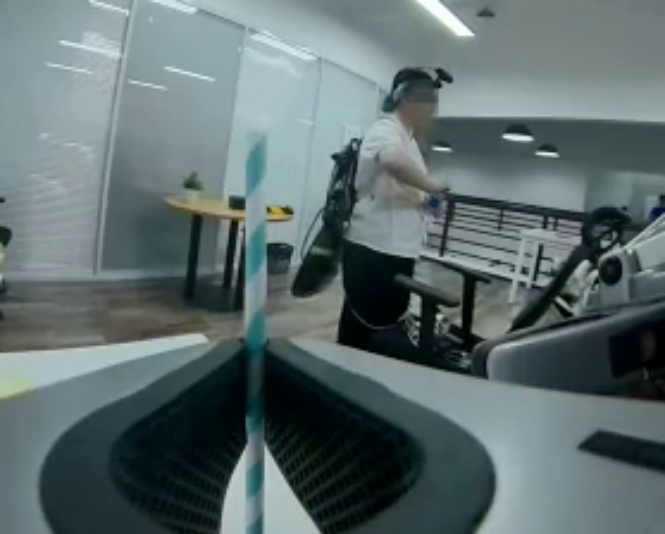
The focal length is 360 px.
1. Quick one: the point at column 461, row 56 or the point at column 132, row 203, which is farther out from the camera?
point at column 461, row 56
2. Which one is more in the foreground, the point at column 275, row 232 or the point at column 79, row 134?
point at column 79, row 134
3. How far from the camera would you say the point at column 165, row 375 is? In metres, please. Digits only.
0.08
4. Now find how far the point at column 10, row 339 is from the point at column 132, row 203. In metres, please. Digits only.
1.29
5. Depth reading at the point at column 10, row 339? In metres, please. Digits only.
1.36
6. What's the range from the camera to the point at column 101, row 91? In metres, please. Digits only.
1.89
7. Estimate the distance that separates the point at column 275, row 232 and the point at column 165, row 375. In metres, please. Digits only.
3.38
